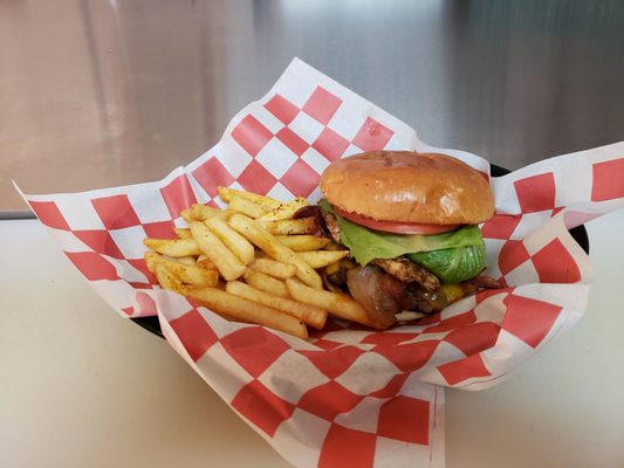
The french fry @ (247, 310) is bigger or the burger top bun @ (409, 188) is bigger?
It'd be the burger top bun.
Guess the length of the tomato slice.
That's around 0.074 m.
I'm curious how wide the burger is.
0.118 m
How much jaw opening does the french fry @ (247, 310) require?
I'd say 0.012 m.
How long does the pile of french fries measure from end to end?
0.145 m end to end.
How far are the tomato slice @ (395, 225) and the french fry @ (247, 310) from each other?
It comes to 0.108 m.
